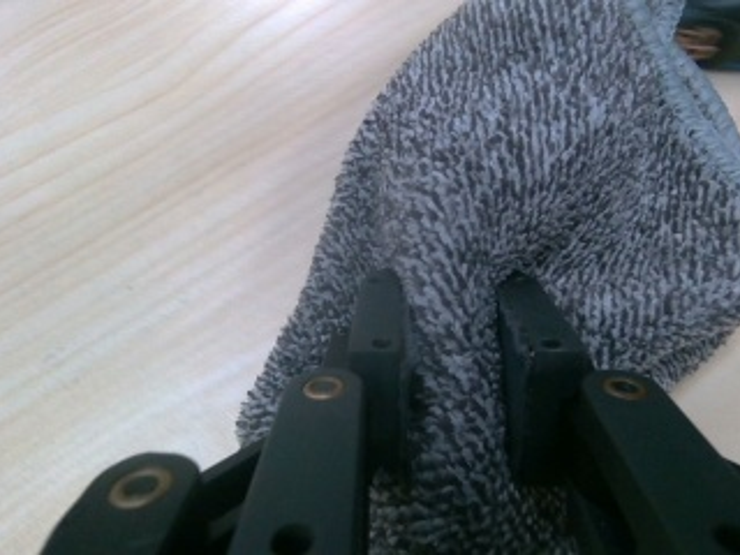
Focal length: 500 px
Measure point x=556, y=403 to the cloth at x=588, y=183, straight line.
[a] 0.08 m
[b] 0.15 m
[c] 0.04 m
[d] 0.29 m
c
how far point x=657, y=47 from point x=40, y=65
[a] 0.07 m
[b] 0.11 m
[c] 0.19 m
c
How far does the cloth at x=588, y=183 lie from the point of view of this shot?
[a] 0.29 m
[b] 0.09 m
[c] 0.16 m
b
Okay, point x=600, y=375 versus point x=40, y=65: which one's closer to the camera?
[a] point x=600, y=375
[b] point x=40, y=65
a
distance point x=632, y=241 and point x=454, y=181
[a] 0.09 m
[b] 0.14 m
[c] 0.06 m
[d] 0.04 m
d
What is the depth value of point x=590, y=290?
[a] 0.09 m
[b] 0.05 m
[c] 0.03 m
a
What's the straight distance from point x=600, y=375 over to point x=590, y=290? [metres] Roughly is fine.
0.03 m
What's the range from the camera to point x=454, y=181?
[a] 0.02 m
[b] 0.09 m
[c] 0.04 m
b
